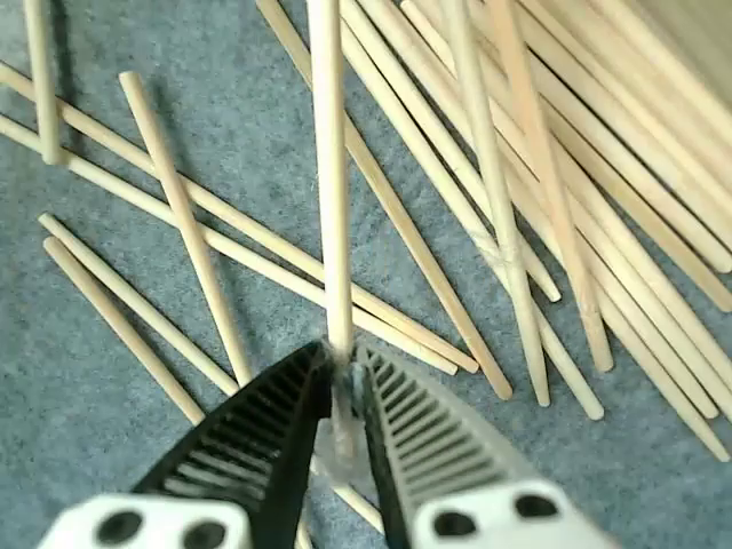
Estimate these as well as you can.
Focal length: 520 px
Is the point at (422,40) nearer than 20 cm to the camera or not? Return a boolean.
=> True
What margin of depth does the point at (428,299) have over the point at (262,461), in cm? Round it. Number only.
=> 8
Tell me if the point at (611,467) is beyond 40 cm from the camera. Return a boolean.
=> False
